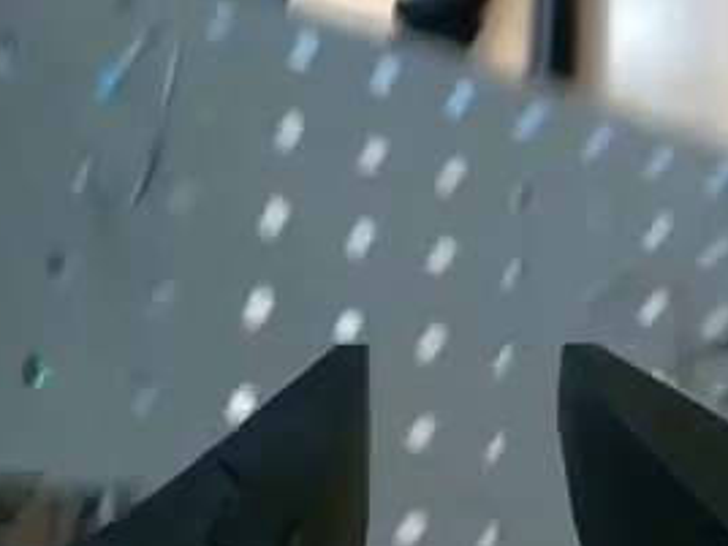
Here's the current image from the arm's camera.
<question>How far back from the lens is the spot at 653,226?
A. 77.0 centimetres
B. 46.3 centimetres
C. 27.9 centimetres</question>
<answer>C.</answer>
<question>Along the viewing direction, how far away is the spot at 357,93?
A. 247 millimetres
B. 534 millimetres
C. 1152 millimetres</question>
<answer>A.</answer>
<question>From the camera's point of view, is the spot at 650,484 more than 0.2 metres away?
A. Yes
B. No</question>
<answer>B.</answer>
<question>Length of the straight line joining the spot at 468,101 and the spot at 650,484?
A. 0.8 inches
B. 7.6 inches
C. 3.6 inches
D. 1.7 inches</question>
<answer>B.</answer>
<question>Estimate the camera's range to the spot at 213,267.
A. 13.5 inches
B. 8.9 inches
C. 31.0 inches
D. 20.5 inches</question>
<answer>B.</answer>
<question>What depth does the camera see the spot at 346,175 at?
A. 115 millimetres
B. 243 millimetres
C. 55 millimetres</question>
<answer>B.</answer>
